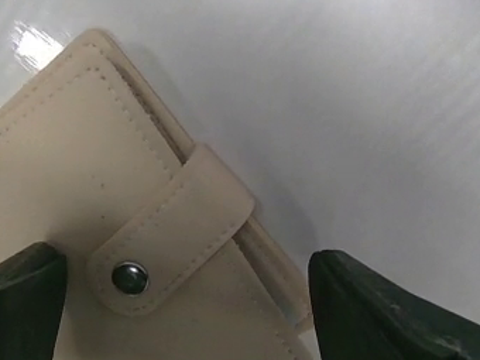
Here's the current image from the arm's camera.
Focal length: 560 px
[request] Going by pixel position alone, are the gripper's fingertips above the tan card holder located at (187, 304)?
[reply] Yes.
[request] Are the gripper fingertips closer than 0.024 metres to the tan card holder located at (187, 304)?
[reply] Yes.
